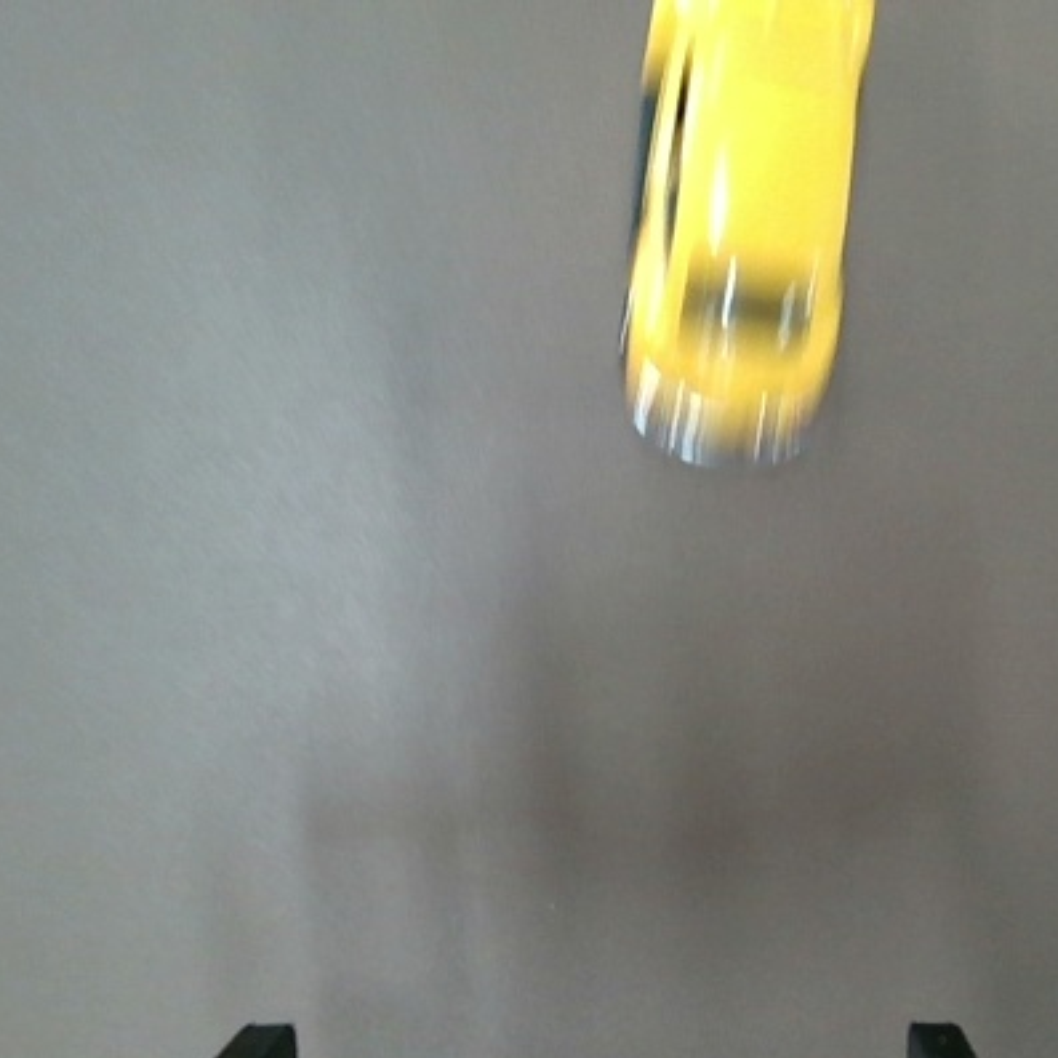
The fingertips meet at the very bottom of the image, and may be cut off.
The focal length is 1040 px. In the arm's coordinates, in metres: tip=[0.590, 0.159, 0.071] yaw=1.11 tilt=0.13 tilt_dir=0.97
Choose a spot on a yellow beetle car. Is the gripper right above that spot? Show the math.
Yellow beetle car: pixel (752, 81)
Where the gripper would land: (583, 883)
Error right in the image ≈ 0.038 m
Error up in the image ≈ 0.169 m
Image right, in the arm's axes = (cos(yaw), sin(yaw)) = (cos(1.11), sin(1.11)) = (0.445, 0.896)
Image up, in the arm's axes = (-sin(yaw), cos(yaw)) = (-0.896, 0.445)
Move = error right * image right + error up * image up = 0.038 * (0.445, 0.896) + 0.169 * (-0.896, 0.445) = (-0.135, 0.109) m
New position = tip + move = (0.590, 0.159) + (-0.135, 0.109) = (0.455, 0.268) m
Length of the move = sqrt((-0.135)^2 + 0.109^2) = 0.174 m
Lined up (within 0.02 m)? 0.174 >= 0.02, so no
